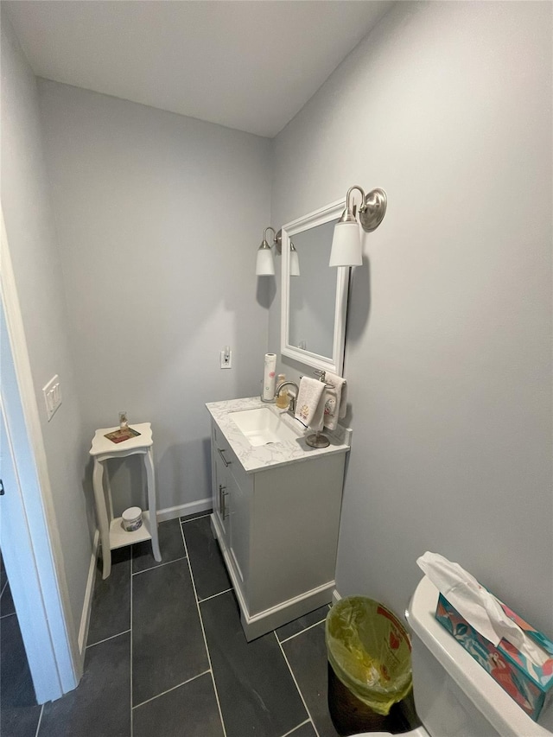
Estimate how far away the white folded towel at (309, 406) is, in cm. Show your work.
Endpoints: (313, 378), (307, 429)
Real span ≈ 21.5 cm
Apparent span = √((313 - 307)² + (429 - 378)²) = 51 px
Focal length ≈ 290 px
Distance from the camera = focal length · real span / apparent span = 290 · 21.5 / 51 = 122.3 cm
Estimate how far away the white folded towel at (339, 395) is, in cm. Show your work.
Endpoints: (335, 374), (335, 426)
Real span ≈ 21.6 cm
Apparent span = 426 - 374 = 52 px
Distance from the camera = focal length · real span / apparent span = 290 · 21.6 / 52 = 120.5 cm
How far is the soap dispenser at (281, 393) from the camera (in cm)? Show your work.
Endpoints: (282, 374), (281, 409)
Real span ≈ 20.1 cm
Apparent span = √((282 - 281)² + (409 - 374)²) = 35 px
Distance from the camera = focal length · real span / apparent span = 290 · 20.1 / 35 = 166.5 cm
